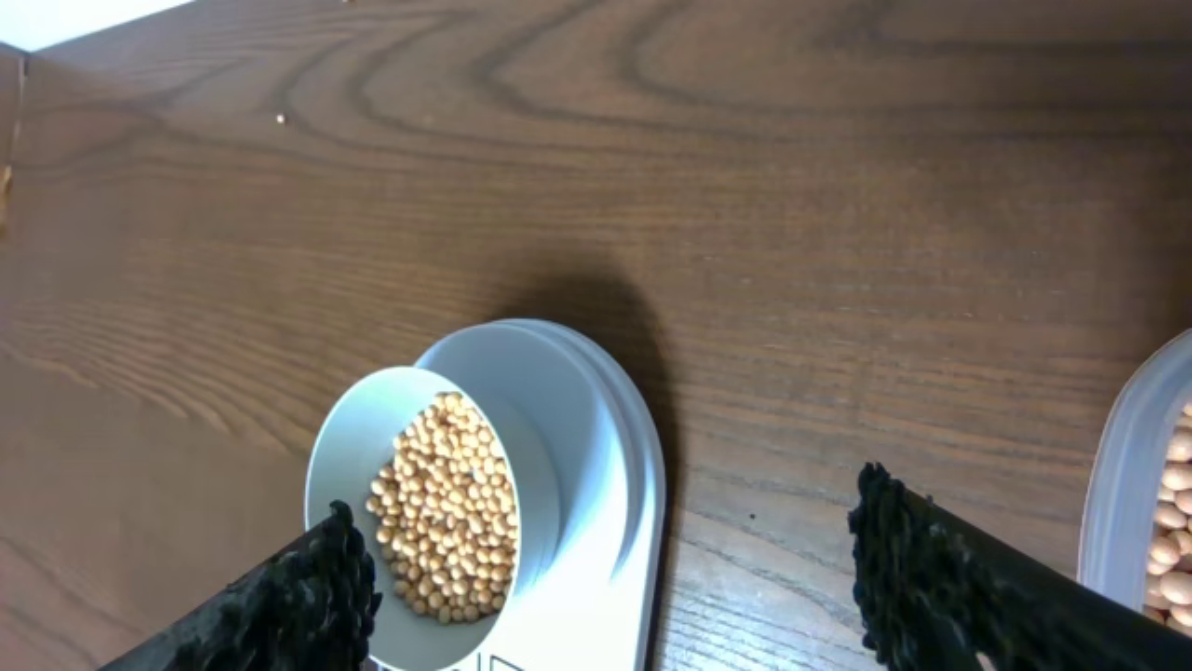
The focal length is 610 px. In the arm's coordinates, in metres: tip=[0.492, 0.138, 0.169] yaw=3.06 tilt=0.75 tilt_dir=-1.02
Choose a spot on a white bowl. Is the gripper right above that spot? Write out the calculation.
White bowl: at (338, 457)
Going straight down, the gripper lands at: (799, 476)
Error right in the image ≈ -0.187 m
Error up in the image ≈ 0.005 m
Image right, in the arm's axes = (cos(yaw), sin(yaw)) = (cos(3.06), sin(3.06)) = (-0.997, 0.082)
Image up, in the arm's axes = (-sin(yaw), cos(yaw)) = (-0.082, -0.997)
Move = error right × image right + error up × image up = -0.187 × (-0.997, 0.082) + 0.005 × (-0.082, -0.997) = (0.186, -0.020) m
Target = tip + move = (0.492, 0.138) + (0.186, -0.020) = (0.678, 0.118) m
Length of the move = √(0.186² + (-0.020)²) = 0.187 m
Lined up (within 0.02 m)? 0.187 ≥ 0.02, so no
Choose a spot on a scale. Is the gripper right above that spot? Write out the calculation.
Scale: at (524, 362)
Going straight down, the gripper lands at: (799, 476)
Error right in the image ≈ -0.107 m
Error up in the image ≈ 0.047 m
Image right, in the arm's axes = (cos(yaw), sin(yaw)) = (cos(3.06), sin(3.06)) = (-0.997, 0.082)
Image up, in the arm's axes = (-sin(yaw), cos(yaw)) = (-0.082, -0.997)
Move = error right × image right + error up × image up = -0.107 × (-0.997, 0.082) + 0.047 × (-0.082, -0.997) = (0.103, -0.056) m
Target = tip + move = (0.492, 0.138) + (0.103, -0.056) = (0.595, 0.082) m
Length of the move = √(0.103² + (-0.056)²) = 0.117 m
Lined up (within 0.02 m)? 0.117 ≥ 0.02, so no
